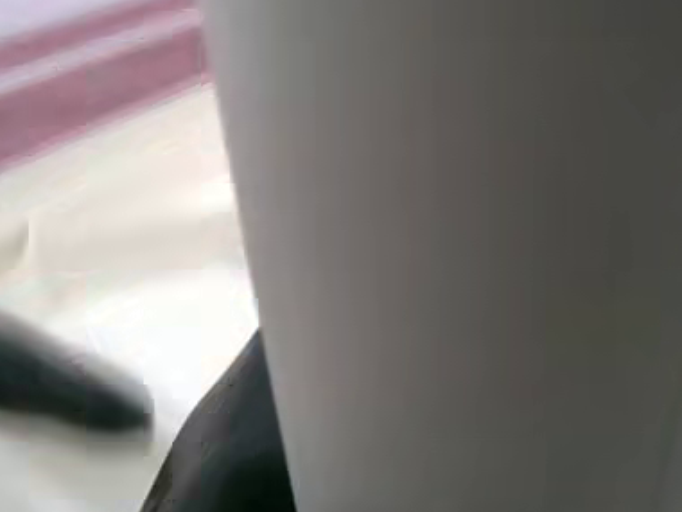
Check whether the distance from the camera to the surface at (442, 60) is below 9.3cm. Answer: yes
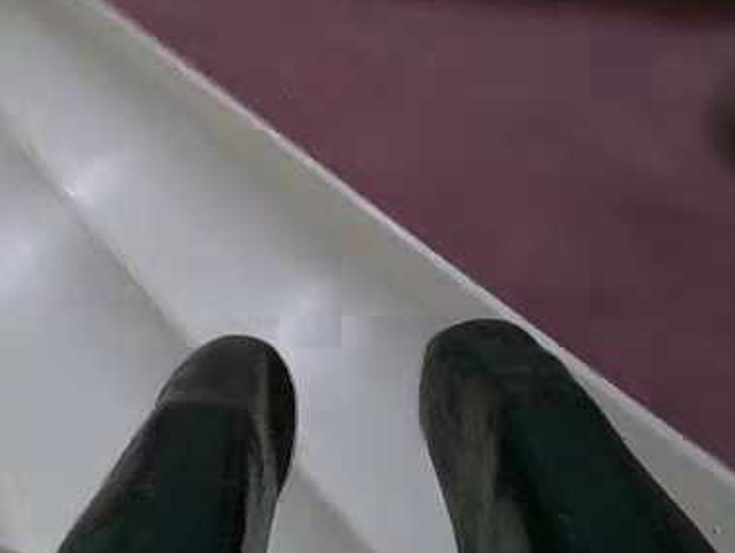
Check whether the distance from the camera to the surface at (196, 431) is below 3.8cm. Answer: no
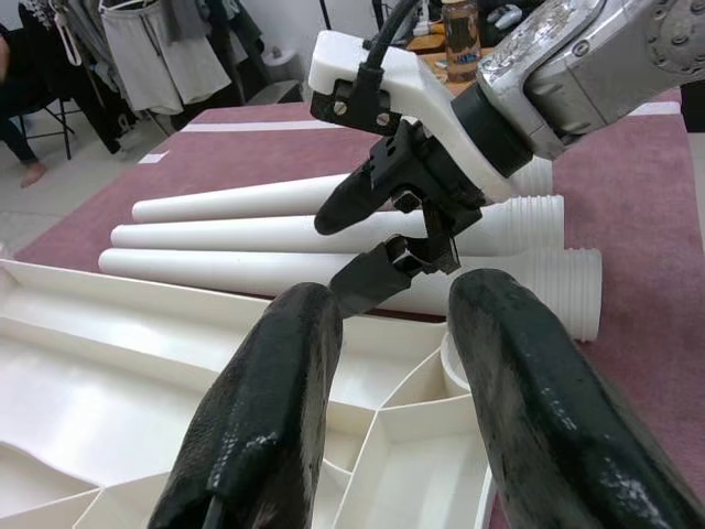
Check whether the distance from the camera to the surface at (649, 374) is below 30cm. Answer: yes
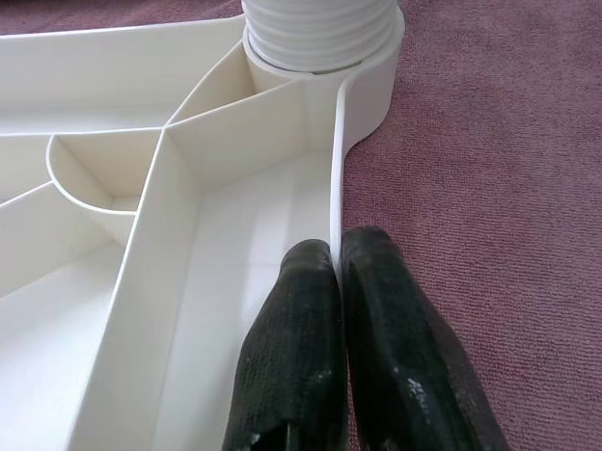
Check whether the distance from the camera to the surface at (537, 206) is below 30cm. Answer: yes
